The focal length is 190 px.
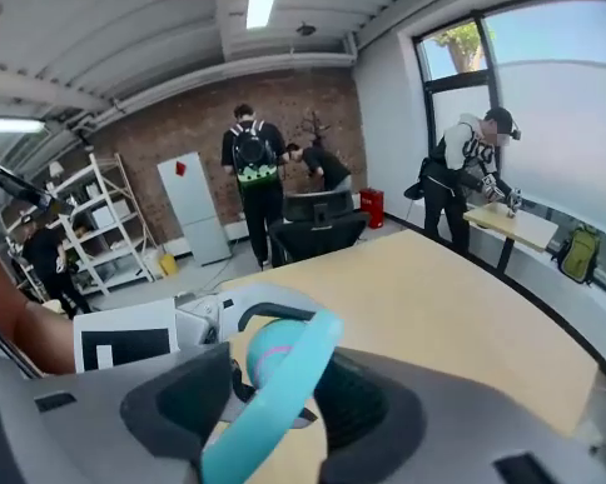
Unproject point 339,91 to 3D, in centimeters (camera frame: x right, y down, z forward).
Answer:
(67.2, -244.6, 270.3)

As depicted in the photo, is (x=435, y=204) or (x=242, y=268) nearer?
(x=435, y=204)

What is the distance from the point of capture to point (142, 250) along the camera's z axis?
2.442m

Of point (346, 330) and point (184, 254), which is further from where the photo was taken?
point (184, 254)

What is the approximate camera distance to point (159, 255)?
251.3cm

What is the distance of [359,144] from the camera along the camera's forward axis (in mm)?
3148

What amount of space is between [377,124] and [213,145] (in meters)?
2.526

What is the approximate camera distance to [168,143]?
2.224 m

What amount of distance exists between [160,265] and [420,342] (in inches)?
122.13

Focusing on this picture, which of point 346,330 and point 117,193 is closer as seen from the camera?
point 346,330

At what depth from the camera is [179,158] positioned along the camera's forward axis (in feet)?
6.167

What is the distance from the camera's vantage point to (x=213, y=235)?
240.1 cm

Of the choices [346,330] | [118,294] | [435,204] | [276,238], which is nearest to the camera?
[346,330]

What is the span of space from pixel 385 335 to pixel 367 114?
341.0 centimetres

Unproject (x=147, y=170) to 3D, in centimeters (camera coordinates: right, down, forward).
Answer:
(-233.6, -115.0, 224.2)

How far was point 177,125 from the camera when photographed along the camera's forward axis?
217.8cm

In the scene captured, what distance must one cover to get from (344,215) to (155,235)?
3.184 metres

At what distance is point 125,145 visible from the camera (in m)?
1.980

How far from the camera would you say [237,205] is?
2.928 metres

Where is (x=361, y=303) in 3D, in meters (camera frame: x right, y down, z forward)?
(0.190, 0.194, 0.589)

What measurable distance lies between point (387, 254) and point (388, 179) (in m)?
2.563

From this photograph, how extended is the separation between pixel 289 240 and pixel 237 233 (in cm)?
232.3

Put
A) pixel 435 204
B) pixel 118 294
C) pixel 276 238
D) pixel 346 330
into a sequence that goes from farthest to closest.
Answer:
pixel 118 294 > pixel 435 204 > pixel 276 238 > pixel 346 330
